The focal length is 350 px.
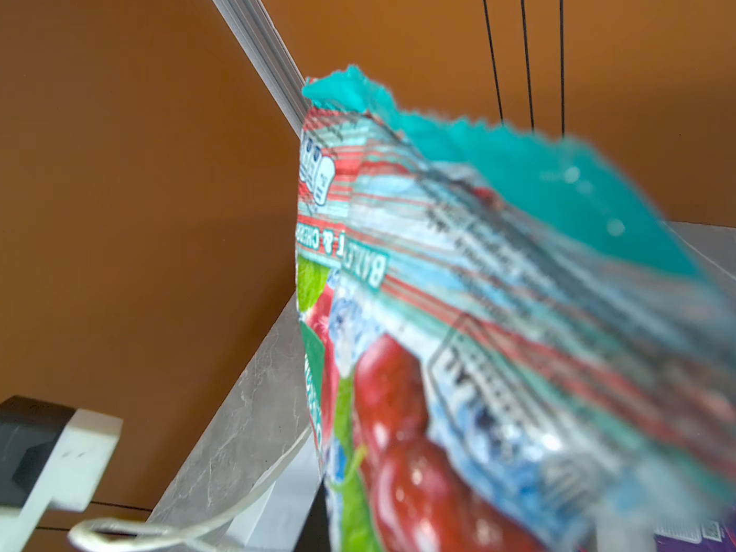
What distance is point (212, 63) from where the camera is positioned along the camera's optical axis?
510 millimetres

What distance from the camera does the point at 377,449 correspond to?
0.218ft

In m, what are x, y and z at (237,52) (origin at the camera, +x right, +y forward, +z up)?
(-0.195, 0.533, 0.316)

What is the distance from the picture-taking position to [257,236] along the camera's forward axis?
2.056 feet

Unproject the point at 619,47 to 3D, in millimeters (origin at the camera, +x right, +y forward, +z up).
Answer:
(242, 330, 206)

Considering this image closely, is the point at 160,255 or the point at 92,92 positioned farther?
the point at 160,255

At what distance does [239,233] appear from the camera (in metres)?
0.598

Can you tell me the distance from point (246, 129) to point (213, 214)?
0.138 metres

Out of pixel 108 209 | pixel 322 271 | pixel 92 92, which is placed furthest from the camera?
pixel 108 209

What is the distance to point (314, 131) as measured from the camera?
3.61 inches

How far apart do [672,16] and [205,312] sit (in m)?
0.656

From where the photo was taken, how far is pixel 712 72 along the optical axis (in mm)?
308

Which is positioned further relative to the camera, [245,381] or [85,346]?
[245,381]

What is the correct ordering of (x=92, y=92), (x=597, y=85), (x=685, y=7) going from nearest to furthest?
(x=685, y=7), (x=597, y=85), (x=92, y=92)

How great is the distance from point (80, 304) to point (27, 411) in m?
0.386

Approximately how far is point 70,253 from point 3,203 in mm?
76

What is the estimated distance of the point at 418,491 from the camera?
2.38 inches

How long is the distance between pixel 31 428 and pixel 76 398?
0.428 metres

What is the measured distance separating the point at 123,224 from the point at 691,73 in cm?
65.0

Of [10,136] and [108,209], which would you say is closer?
[10,136]

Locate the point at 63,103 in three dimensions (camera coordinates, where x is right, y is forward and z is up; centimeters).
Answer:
(-34.4, 40.6, 18.4)

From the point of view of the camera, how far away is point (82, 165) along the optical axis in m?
0.429

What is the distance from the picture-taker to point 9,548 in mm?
138
